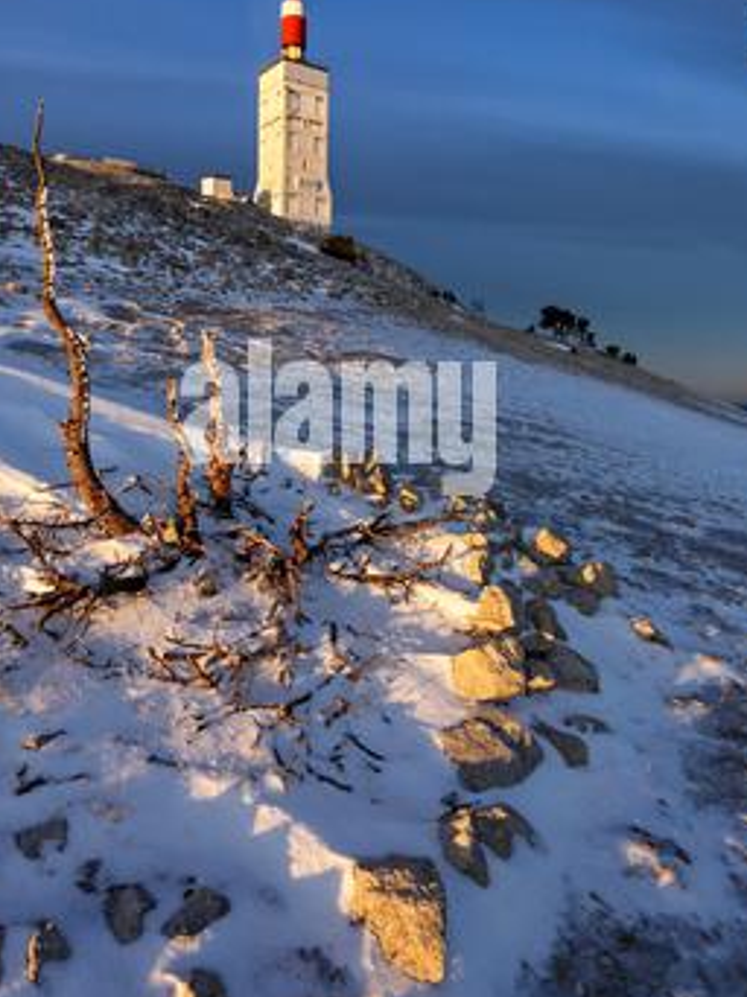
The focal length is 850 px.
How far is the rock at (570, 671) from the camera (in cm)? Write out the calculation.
Edge pixels: (550, 668), (595, 668)
True size ≈ 21.4 cm
Size in the image = 595 − 550 = 45 px
Distance from the camera = focal length × true size ÷ size in the image = 850 × 21.4 ÷ 45 = 404.2 cm
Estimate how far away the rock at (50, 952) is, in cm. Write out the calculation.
Edge pixels: (39, 922), (39, 983)
True size ≈ 16.5 cm
Size in the image = 983 − 922 = 61 px
Distance from the camera = focal length × true size ÷ size in the image = 850 × 16.5 ÷ 61 = 229.9 cm
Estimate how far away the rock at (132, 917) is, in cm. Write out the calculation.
Edge pixels: (128, 882), (128, 944)
True size ≈ 18.0 cm
Size in the image = 944 − 882 = 62 px
Distance from the camera = focal length × true size ÷ size in the image = 850 × 18.0 ÷ 62 = 246.8 cm
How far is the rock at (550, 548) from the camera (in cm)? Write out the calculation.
Edge pixels: (530, 547), (571, 547)
True size ≈ 25.5 cm
Size in the image = 571 − 530 = 41 px
Distance from the camera = focal length × true size ÷ size in the image = 850 × 25.5 ÷ 41 = 528.7 cm
